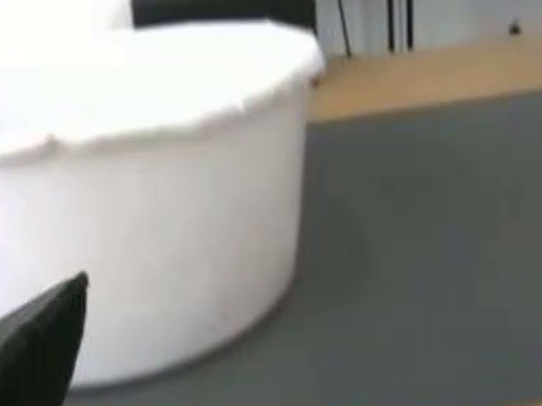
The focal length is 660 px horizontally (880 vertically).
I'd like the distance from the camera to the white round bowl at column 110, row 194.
Approx. 0.267m

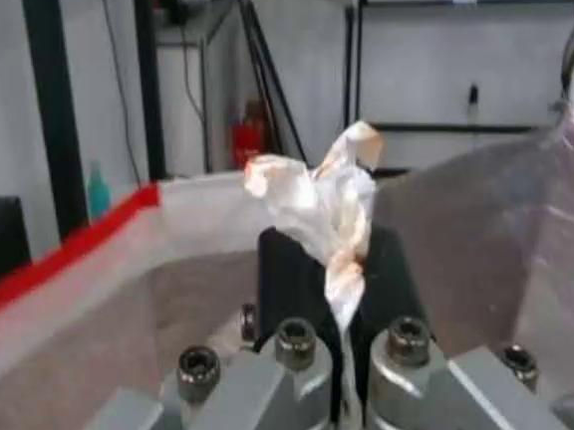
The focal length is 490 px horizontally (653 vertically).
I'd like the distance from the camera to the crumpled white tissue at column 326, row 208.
Approx. 0.124m

